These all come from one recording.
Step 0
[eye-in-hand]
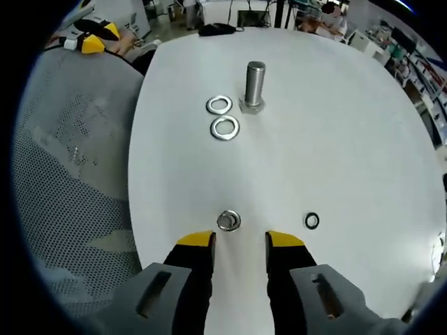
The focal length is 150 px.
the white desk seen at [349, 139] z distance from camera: 0.170 meters
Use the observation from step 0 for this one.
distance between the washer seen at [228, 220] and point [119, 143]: 0.206 meters
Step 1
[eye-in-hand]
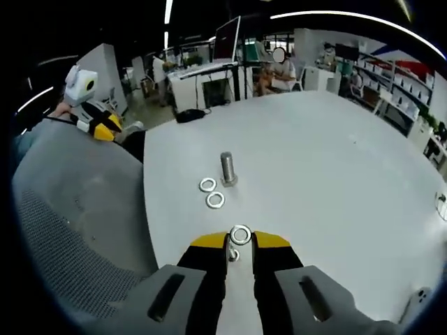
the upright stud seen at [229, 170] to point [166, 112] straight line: 3.338 meters
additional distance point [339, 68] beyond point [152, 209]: 2.267 meters
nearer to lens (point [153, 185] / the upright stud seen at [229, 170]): The upright stud seen at [229, 170]
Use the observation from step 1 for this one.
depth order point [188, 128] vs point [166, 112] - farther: Point [166, 112]
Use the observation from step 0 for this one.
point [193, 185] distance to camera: 0.151 meters
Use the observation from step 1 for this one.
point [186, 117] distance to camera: 0.509 meters
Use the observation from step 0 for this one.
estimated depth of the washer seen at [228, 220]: 0.138 meters
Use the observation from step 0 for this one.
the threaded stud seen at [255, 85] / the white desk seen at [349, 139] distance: 0.159 meters
